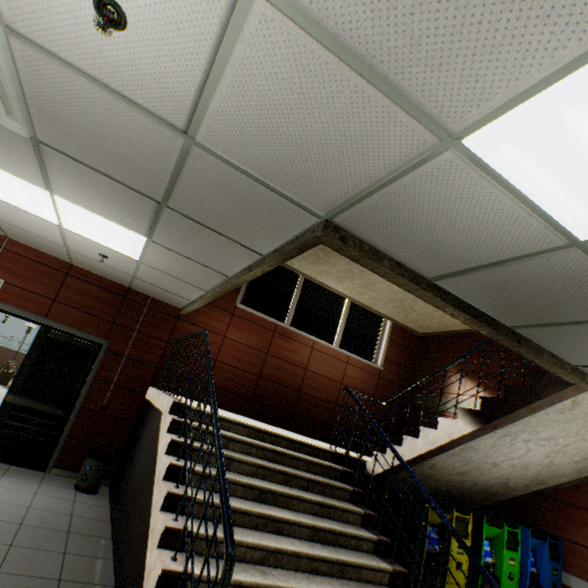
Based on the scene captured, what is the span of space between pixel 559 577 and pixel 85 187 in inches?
303

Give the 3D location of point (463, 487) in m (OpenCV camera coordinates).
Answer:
(2.69, 3.13, 5.85)

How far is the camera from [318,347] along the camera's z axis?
8.19 meters

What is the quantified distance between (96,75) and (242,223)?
1.34m

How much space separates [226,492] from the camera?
235 centimetres

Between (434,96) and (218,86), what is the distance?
3.15ft

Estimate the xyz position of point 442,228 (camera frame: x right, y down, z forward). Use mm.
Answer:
(883, -382, 2270)

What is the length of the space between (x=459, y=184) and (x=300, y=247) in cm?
122

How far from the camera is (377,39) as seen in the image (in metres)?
1.37

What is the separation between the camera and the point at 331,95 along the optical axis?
5.34 feet

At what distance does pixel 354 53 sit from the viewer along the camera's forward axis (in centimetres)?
144

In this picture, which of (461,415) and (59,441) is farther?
(59,441)

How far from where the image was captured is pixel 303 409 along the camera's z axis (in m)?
7.77

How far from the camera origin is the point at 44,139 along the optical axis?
8.54ft

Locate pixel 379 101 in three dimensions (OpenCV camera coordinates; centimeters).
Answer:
(35, -80, 159)

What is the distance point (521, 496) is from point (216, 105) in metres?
7.36

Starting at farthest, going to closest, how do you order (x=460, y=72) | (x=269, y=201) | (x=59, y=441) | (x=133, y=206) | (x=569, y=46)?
(x=59, y=441) > (x=133, y=206) > (x=269, y=201) > (x=460, y=72) > (x=569, y=46)

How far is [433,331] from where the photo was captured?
9133 mm

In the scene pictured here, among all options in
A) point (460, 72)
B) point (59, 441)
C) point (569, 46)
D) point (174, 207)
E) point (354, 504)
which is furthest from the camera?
point (59, 441)

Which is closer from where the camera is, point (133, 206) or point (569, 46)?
point (569, 46)

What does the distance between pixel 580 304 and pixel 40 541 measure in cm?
531

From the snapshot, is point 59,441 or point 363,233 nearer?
point 363,233

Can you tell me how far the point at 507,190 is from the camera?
187 centimetres
